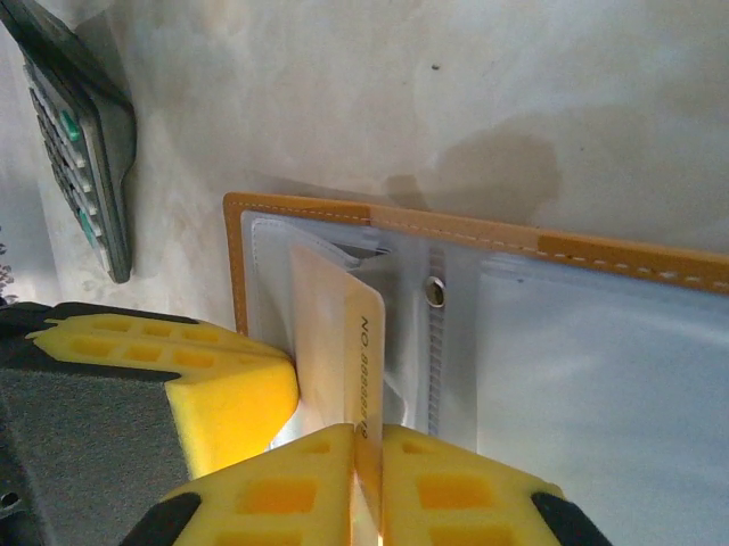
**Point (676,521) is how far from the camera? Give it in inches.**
2.5 in

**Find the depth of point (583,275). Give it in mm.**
70 mm

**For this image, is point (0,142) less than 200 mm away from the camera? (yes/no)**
no

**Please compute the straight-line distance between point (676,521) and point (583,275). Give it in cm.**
3.8 cm

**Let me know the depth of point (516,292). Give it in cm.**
7.9 cm

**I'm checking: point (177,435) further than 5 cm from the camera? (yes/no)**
yes

